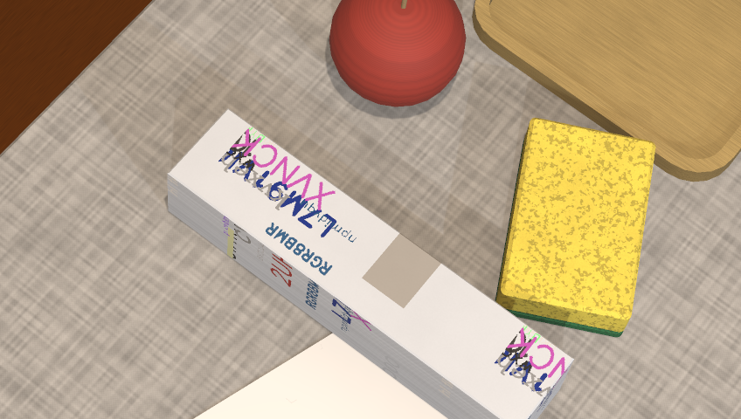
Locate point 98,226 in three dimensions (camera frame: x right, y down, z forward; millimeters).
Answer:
(-133, 8, 990)

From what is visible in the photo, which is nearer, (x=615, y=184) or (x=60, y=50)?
(x=615, y=184)

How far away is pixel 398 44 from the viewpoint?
0.979 meters

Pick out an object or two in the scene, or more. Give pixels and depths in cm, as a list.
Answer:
- sponge (576, 227): 98.2 cm

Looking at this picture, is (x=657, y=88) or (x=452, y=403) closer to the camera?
(x=452, y=403)

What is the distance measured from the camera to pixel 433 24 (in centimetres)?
98.5

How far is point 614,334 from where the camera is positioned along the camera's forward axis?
3.225 ft

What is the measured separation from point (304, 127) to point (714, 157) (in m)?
0.208

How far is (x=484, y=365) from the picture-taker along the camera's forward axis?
3.042ft

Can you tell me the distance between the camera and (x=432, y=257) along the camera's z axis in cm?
94.8

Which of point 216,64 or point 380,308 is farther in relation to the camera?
point 216,64

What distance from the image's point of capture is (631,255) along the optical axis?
3.207 feet

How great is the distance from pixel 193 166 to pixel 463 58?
0.169 metres

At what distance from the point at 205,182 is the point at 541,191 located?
0.541 feet

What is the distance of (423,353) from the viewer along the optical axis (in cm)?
92.7

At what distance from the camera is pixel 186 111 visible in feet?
3.348

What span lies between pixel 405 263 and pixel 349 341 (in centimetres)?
5.1

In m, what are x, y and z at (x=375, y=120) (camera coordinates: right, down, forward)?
(0.002, -0.046, 1.027)
